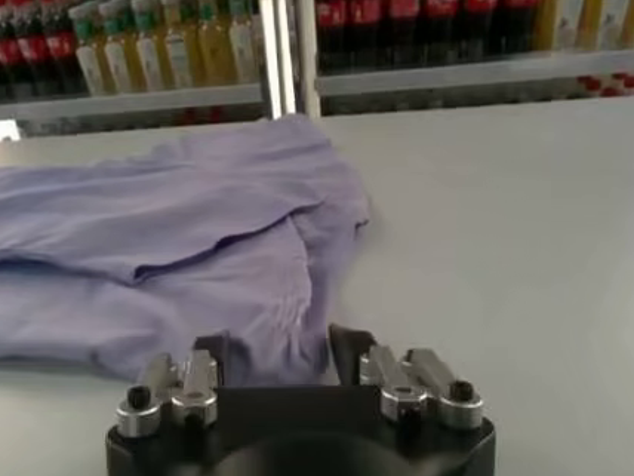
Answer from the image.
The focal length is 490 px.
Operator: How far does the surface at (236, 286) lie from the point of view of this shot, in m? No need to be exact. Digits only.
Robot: 0.28
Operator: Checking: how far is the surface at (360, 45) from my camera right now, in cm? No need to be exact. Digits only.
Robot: 102
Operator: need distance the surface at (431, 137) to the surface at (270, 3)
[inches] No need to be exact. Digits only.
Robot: 21
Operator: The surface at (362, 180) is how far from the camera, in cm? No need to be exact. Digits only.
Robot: 41
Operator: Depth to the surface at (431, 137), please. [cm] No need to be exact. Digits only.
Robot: 48
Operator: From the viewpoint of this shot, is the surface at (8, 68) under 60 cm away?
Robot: No.
